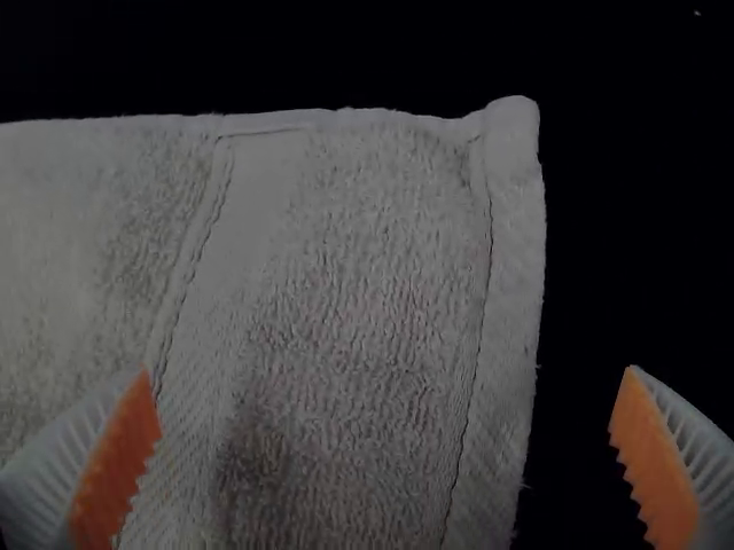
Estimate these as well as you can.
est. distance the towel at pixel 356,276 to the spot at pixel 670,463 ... 8.2 centimeters
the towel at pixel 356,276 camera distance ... 14.5 centimeters
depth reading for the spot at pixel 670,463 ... 9.4 centimeters
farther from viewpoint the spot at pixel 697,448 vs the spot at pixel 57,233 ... The spot at pixel 57,233
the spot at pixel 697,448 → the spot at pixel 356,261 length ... 8.7 centimeters
